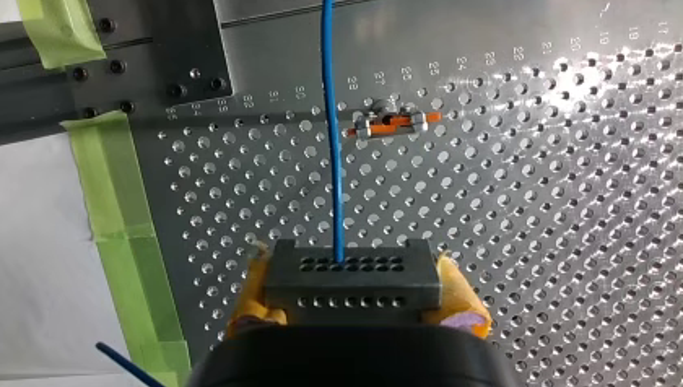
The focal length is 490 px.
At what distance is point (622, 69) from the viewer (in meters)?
0.353

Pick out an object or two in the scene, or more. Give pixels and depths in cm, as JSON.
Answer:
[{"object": "connector", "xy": [352, 280], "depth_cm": 11.5}]

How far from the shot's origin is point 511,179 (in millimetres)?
371

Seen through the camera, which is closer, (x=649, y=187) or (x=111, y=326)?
(x=649, y=187)

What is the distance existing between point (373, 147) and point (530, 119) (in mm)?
118

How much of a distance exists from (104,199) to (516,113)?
325 millimetres

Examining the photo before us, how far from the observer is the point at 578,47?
0.352 metres

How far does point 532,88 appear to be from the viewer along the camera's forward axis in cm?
35.9

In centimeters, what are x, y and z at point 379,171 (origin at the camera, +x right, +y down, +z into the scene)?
(2.9, -1.7, 37.6)

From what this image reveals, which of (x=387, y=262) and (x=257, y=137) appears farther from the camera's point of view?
(x=257, y=137)

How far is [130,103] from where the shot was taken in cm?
37.6

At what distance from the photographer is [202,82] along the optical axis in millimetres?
366

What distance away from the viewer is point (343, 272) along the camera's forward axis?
0.118 meters

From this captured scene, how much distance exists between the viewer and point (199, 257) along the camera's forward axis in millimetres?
397

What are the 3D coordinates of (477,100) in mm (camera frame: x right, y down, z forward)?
(100, -69, 362)

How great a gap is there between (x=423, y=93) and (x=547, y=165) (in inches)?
4.22

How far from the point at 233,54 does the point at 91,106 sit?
11.8 cm
